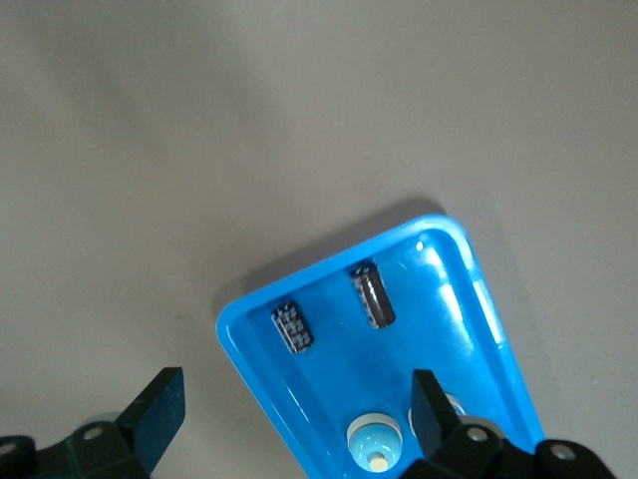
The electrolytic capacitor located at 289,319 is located 9 in from the end effector's fingertips.
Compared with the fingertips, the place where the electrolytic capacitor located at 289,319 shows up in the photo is higher.
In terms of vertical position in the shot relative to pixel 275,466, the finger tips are further up.
